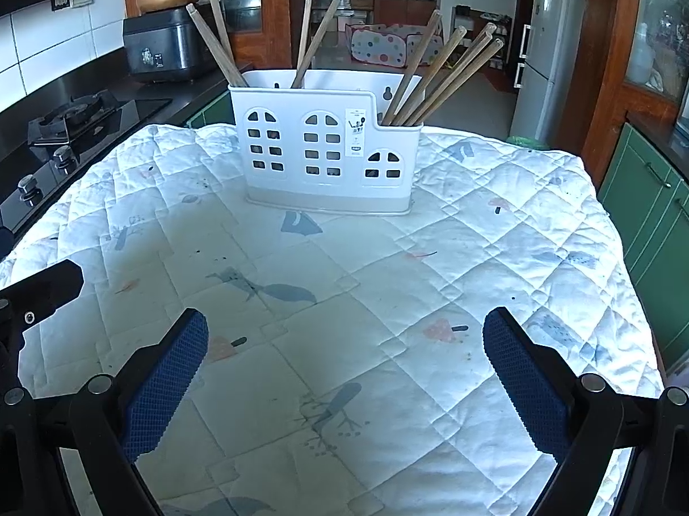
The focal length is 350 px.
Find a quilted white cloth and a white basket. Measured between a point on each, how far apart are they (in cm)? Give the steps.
Quilted white cloth: at (345, 413), depth ≈ 21.4 cm
White basket: at (314, 147), depth ≈ 34.5 cm
Gap across the image ≈ 20.8 cm
Depth gap = 34.5 − 21.4 = 13.1 cm
Straight-line distance = √(gap across the image² + depth gap²) = √(20.8² + 13.1²) = 24.6 cm
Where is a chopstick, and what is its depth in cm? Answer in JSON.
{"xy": [304, 63], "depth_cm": 33.7}
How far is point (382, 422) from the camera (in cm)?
20.8
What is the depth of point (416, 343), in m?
0.259
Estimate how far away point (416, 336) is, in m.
0.265
